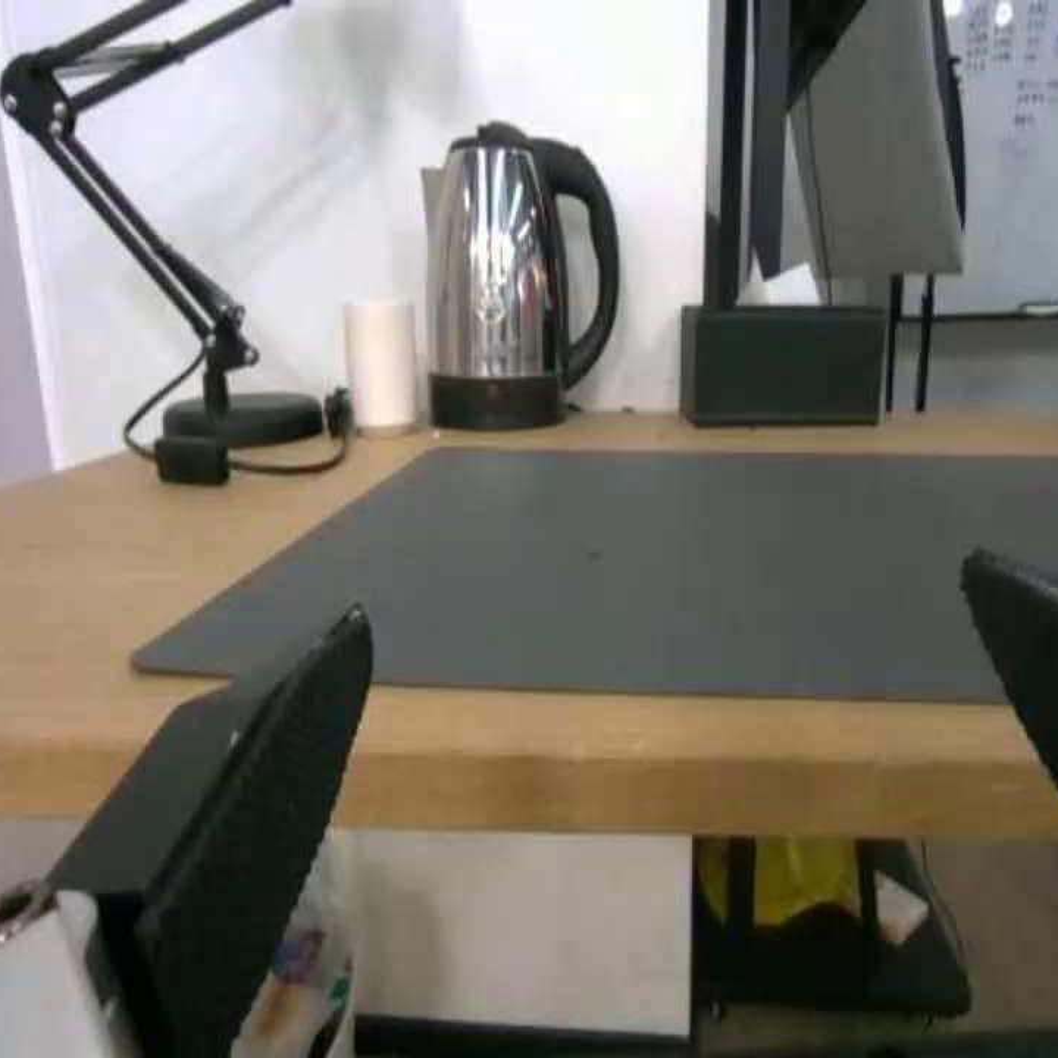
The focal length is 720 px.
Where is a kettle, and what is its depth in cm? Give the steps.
Location: (503, 357)
Edge pixels: (428, 275), (619, 275)
Size in pixels = 619 - 428 = 191 px
Actual size ~ 20.3 cm
Distance = focal length * actual size / size in pixels = 720 * 20.3 / 191 = 76.5 cm
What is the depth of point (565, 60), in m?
0.807
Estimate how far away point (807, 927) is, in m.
1.314
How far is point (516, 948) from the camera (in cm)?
111.3
